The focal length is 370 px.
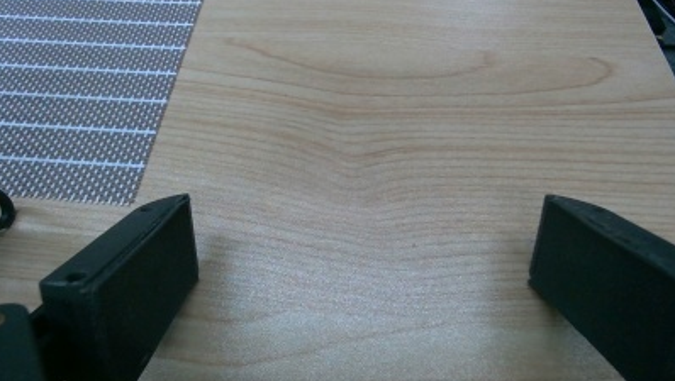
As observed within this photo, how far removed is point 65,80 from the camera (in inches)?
4.98

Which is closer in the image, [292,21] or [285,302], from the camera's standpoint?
[285,302]

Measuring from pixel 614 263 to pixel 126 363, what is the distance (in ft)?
0.278

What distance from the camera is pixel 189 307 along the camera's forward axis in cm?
9.4

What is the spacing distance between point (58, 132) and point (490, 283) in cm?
13.9

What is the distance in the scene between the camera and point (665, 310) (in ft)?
0.185

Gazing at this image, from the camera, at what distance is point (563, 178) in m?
0.112

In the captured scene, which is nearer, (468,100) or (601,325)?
(601,325)

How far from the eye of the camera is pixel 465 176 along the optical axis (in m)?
0.112

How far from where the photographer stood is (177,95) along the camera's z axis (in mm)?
124

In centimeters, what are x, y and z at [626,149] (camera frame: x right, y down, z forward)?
(9.2, -1.3, 11.8)

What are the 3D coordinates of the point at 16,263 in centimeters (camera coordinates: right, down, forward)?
(-8.7, 2.0, 9.8)

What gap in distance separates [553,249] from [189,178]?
9.7 cm

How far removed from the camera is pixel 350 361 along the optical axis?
0.291ft

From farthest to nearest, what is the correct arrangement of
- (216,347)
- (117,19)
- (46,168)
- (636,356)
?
(117,19), (46,168), (216,347), (636,356)

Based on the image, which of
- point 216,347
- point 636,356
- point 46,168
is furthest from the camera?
point 46,168

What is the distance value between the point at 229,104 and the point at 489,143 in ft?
0.282

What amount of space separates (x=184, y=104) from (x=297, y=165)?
46mm

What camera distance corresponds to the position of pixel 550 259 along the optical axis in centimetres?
8.0

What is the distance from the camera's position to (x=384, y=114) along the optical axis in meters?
0.122

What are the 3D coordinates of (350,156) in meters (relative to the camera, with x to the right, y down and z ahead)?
(0.004, -0.011, 0.115)

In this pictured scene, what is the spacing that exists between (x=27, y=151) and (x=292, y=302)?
97 mm

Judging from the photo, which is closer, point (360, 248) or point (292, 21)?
point (360, 248)
